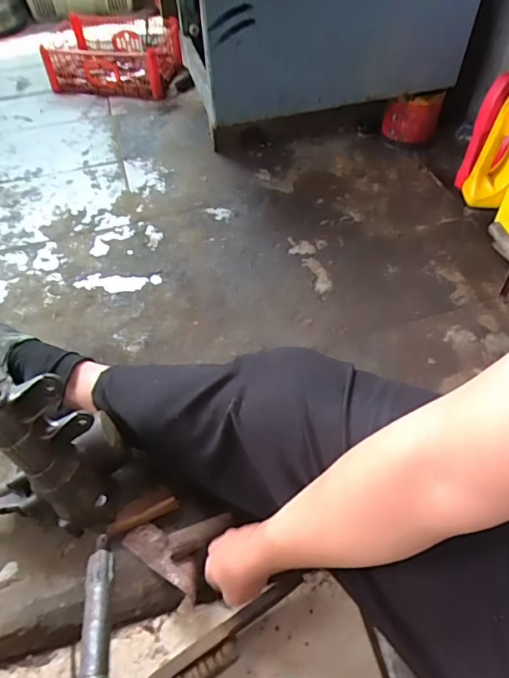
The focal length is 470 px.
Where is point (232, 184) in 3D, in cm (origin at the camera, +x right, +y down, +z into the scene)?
(-5.7, -39.8, 122.1)

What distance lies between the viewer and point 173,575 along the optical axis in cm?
66.0

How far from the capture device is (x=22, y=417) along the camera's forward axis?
1.979 feet

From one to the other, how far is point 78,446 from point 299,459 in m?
0.340

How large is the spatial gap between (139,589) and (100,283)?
0.633 metres

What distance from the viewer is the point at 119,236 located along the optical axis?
1.135 metres

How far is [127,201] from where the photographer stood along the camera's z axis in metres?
1.200

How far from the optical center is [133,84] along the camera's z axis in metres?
1.462

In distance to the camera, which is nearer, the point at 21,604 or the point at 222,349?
the point at 21,604

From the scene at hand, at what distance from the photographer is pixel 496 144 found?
3.375ft

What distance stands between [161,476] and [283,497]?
0.282 m

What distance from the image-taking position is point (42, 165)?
128.9 cm

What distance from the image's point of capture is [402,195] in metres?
1.193

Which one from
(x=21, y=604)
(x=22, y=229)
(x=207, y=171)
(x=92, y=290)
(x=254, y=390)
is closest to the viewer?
(x=254, y=390)

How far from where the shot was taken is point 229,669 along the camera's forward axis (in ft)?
2.065

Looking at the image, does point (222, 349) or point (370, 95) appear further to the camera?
point (370, 95)

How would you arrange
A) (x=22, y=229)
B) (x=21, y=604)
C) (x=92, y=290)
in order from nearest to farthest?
(x=21, y=604) < (x=92, y=290) < (x=22, y=229)

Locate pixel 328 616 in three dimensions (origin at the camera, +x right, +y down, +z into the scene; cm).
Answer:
(10.5, 39.6, 67.3)

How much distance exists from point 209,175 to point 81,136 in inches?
16.45

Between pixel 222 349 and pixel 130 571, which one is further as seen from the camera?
pixel 222 349

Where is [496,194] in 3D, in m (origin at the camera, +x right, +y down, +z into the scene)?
(0.551, -0.329, 1.080)

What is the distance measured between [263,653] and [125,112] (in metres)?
1.414

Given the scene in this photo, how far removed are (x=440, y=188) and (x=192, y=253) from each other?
0.667 m
